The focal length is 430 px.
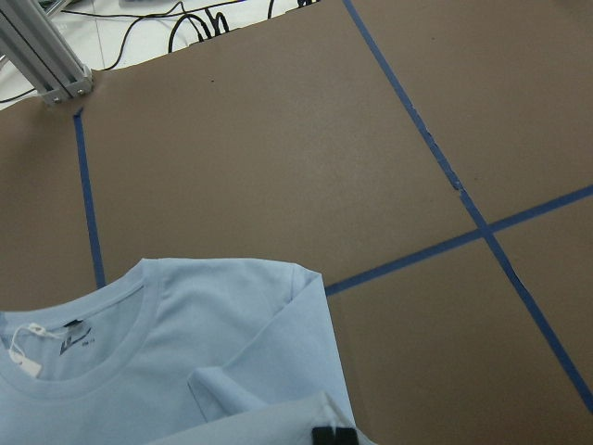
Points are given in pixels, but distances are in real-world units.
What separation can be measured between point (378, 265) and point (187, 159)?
260 mm

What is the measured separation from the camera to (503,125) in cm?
48.7

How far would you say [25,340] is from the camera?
1.443 feet

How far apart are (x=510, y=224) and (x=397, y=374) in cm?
19.1

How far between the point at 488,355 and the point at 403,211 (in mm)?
160

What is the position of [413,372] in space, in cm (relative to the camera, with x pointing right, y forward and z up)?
(10.5, 38.6, -13.6)

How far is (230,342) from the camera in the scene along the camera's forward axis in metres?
0.415

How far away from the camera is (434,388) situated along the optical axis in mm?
378

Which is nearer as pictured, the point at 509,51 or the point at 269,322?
the point at 269,322

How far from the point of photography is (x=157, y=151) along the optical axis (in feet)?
1.735

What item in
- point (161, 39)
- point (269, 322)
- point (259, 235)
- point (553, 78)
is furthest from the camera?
point (161, 39)

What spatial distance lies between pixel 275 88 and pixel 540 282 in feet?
1.229

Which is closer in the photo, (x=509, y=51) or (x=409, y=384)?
(x=409, y=384)

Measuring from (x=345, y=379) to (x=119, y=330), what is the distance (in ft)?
0.756

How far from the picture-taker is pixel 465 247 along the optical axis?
43.1 centimetres

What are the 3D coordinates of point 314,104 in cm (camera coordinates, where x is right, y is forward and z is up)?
(2.1, 53.3, 14.5)

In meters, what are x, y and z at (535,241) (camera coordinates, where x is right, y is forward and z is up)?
(0.235, 0.425, -0.020)

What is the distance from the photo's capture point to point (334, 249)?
17.55 inches

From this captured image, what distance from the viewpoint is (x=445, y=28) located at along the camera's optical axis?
1.847 ft

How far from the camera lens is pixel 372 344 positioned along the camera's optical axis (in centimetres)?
40.1

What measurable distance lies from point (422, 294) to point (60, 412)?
0.363 m

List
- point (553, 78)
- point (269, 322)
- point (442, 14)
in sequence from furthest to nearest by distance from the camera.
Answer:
point (442, 14), point (553, 78), point (269, 322)

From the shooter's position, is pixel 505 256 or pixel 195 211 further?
pixel 195 211
